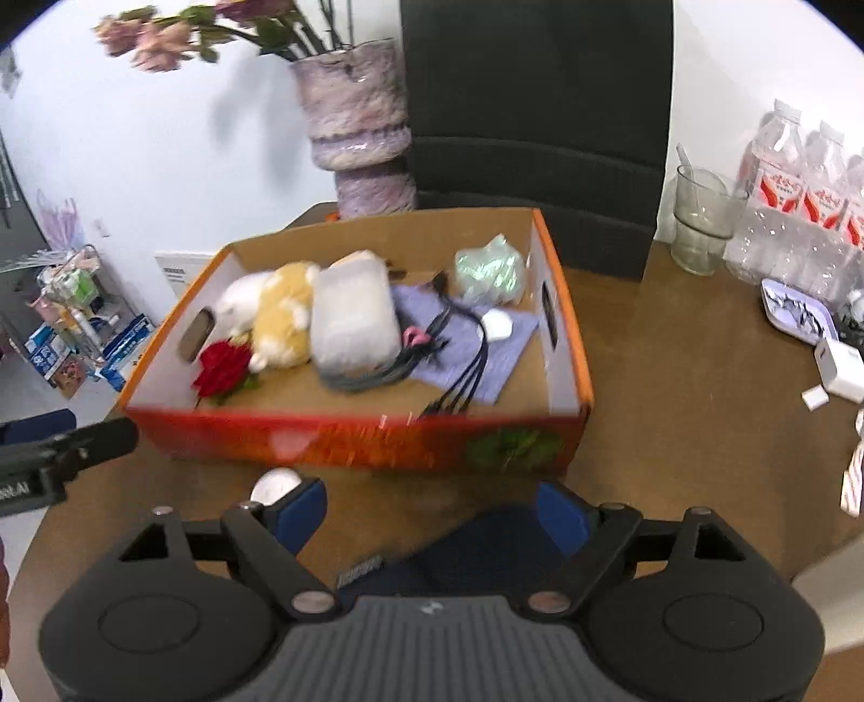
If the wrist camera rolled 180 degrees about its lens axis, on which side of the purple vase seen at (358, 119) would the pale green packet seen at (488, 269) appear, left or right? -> Left.
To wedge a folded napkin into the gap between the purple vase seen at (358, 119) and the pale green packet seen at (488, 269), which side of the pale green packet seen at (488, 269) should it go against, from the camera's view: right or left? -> Left.
